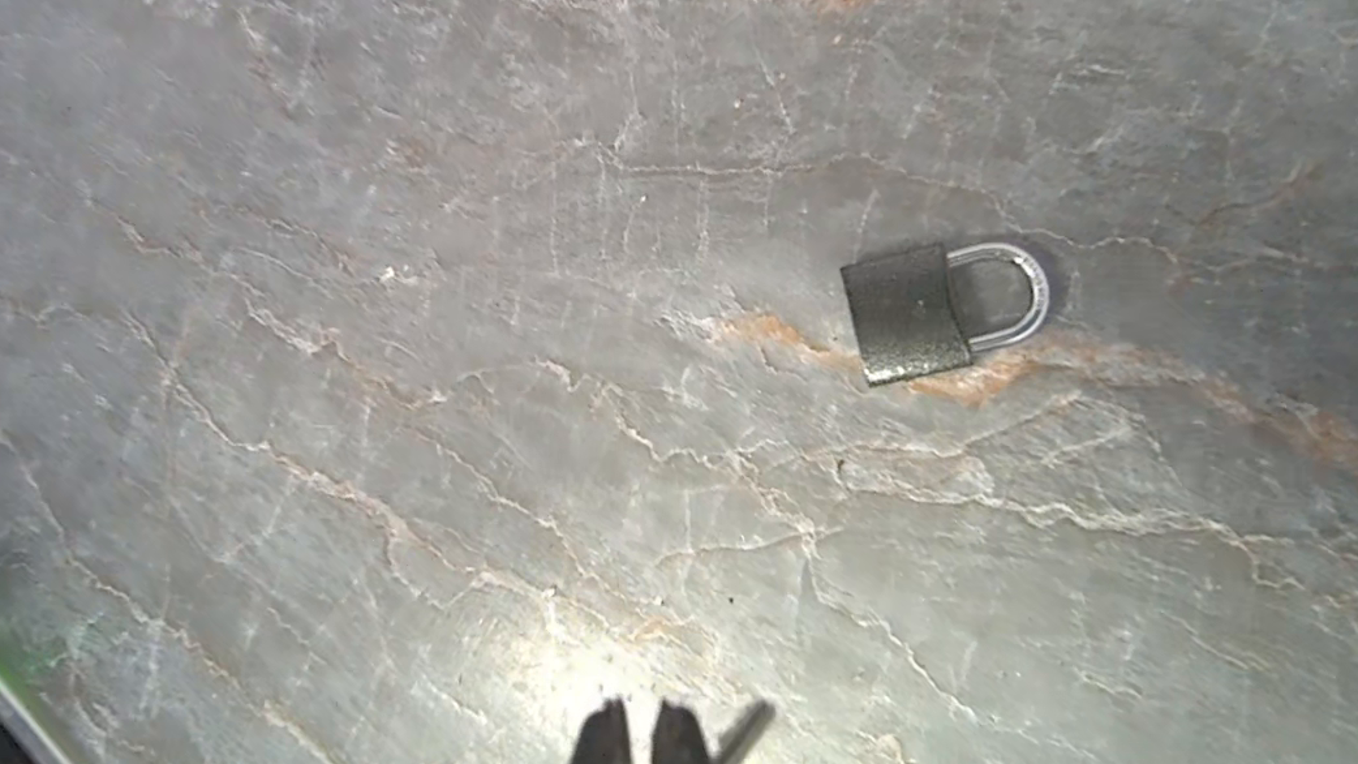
If I'm looking through this camera, how far away is the black padlock near <910, 335>?
1. 0.344 m 2. 0.233 m
2
What's the physical length of the black padlock near <910, 335>?
1. 0.052 m 2. 0.084 m 3. 0.032 m
1
